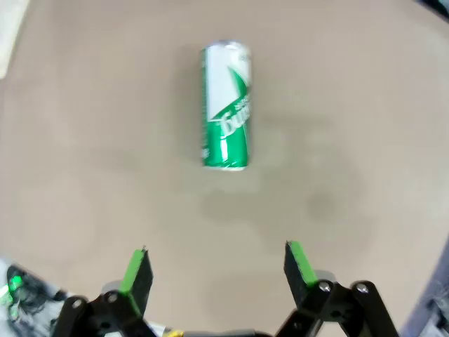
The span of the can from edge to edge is 5 cm.
